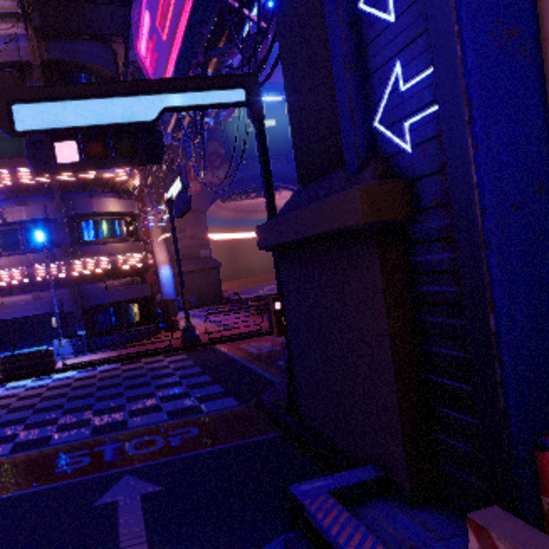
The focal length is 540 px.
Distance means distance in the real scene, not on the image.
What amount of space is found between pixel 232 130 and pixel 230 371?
3735cm

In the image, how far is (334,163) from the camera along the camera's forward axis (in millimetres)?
8318

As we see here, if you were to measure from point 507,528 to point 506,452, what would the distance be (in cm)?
86

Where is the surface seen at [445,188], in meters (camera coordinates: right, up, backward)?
(1.76, 0.88, -5.77)

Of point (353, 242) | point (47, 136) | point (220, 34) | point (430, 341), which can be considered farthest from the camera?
point (220, 34)

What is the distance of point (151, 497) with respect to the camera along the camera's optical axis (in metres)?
8.25

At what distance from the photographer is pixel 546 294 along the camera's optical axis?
5.22m

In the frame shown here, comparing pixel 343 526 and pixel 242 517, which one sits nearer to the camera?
pixel 343 526

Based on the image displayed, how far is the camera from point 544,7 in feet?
16.9

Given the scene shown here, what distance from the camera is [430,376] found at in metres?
6.50

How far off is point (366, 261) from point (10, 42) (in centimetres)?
2625

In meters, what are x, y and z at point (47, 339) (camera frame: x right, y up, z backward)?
(-11.67, -3.40, -26.73)

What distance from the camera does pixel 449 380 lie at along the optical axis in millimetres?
6153

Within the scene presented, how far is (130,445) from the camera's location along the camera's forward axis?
36.3 feet

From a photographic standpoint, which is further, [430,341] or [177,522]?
[177,522]

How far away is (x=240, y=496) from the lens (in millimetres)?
7919

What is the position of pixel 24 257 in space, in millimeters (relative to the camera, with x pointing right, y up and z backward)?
(-12443, 790, -25937)

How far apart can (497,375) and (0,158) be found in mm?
27186

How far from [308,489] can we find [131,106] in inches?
318

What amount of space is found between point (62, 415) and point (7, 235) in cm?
1514

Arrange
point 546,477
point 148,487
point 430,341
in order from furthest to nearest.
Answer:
point 148,487
point 430,341
point 546,477

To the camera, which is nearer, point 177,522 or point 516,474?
point 516,474

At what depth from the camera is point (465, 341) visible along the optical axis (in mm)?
5779
